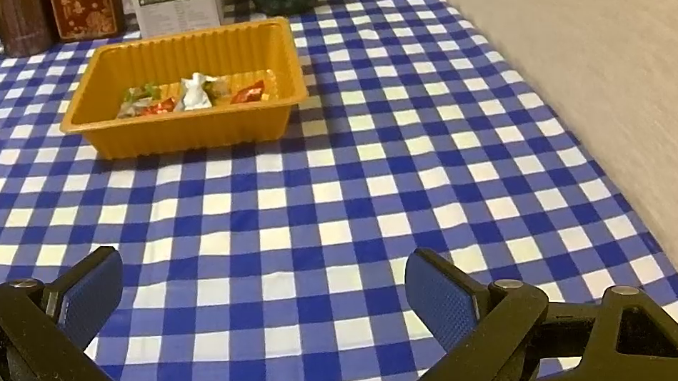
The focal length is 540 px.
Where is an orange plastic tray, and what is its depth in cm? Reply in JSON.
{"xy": [251, 51], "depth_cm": 72.8}
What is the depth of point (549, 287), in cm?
39.0
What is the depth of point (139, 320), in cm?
41.7
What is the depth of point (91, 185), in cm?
57.5
